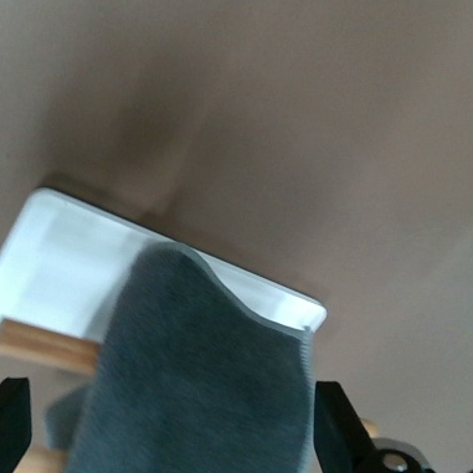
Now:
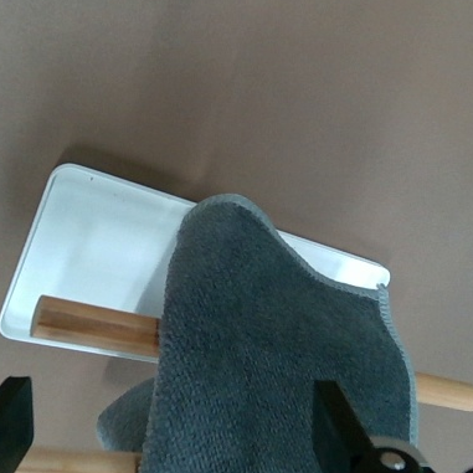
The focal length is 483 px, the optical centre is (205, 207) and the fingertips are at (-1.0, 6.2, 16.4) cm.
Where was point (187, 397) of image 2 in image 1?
[112, 415]
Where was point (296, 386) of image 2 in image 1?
[207, 412]
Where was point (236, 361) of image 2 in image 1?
[158, 388]
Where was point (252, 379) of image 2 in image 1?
[170, 403]
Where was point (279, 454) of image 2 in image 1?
[185, 468]
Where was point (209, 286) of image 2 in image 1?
[144, 323]
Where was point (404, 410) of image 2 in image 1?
[299, 439]
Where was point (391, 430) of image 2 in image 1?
[286, 455]
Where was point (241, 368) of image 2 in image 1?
[161, 394]
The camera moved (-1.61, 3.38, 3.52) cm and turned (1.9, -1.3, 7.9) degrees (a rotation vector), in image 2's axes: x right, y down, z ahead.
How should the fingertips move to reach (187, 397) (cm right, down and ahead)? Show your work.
Match in image 1: (112, 415)
Lens distortion: small
Corrected for the turn = (112, 415) rotated by (-1.9, 1.3, -7.9) degrees = (153, 444)
Shift in y = 444 - 397 = 47 px
Pixels from centre = 444 - 207 = 237 px
Depth = (focal length * move down - pixels from centre * move ahead) / shift = (483 * 3.38 - 237 * 3.52) / 47 = (1632.54 - 834.24) / 47 = 798.3 / 47 = 17.0 cm
Right of the camera = (x - centre x) * depth / focal length = (187 - 205) * 17.0 / 483 = -0.6 cm
Down from the camera = (y - centre y) * depth / focal length = (397 - 207) * 17.0 / 483 = 6.7 cm
Offset = (right, down, depth) - fingertips = (-0.6, 6.7, 17.0) - (-1.0, 6.2, 16.4) = (0.4, 0.5, 0.6) cm
Would the fingertips close on that exact spot? yes
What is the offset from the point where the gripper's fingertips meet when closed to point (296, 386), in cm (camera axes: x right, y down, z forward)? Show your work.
Match in image 1: (207, 412)
Lens distortion: small
Corrected for the turn = (207, 412) rotated by (-1.9, 1.3, -7.9) degrees = (248, 428)
Shift in x = 248 - 296 = -48 px
Pixels from centre = 248 - 205 = 43 px
Depth = (focal length * move right - pixels from centre * move ahead) / shift = (483 * (-1.61) - 43 * 3.52) / (-48) = (-777.63 - 151.36) / (-48) = -928.99 / (-48) = 19.4 cm
Right of the camera = (x - centre x) * depth / focal length = (296 - 205) * 19.4 / 483 = 3.7 cm
Down from the camera = (y - centre y) * depth / focal length = (386 - 207) * 19.4 / 483 = 7.2 cm
Offset = (right, down, depth) - fingertips = (3.7, 7.2, 19.4) - (-1.0, 6.2, 16.4) = (4.7, 1.0, 3.0) cm
Would the fingertips close on that exact spot? no
